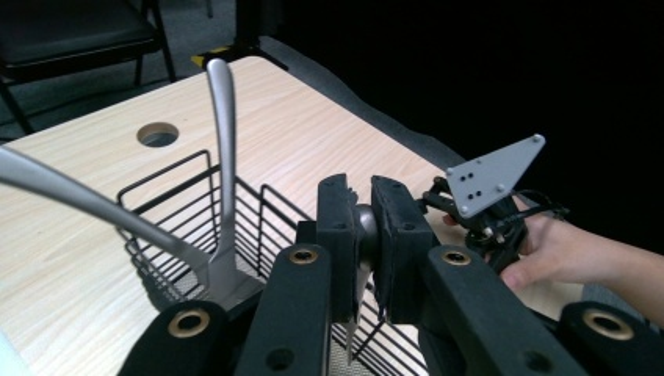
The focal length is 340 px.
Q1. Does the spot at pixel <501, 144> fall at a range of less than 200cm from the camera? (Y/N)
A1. Y

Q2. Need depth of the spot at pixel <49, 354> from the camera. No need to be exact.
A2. 26cm

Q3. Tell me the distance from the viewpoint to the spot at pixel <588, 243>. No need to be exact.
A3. 31cm

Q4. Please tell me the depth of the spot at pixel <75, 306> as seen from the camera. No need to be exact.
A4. 28cm

